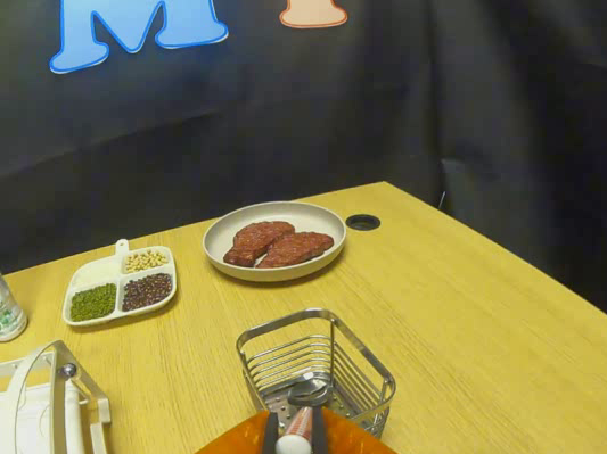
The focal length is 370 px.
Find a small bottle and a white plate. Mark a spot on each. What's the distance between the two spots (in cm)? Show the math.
Small bottle: pixel (10, 321), depth ≈ 35.7 cm
White plate: pixel (314, 219), depth ≈ 52.5 cm
Gap in the image plane ≈ 41.1 cm
Depth gap = 52.5 - 35.7 = 16.8 cm
Distance = √(gap in the image plane² + depth gap²) = √(41.1² + 16.8²) = 44.4 cm
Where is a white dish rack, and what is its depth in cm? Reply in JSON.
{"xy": [25, 438], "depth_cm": 23.2}
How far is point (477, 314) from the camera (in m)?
0.341
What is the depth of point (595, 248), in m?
0.626
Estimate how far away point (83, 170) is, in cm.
59.8
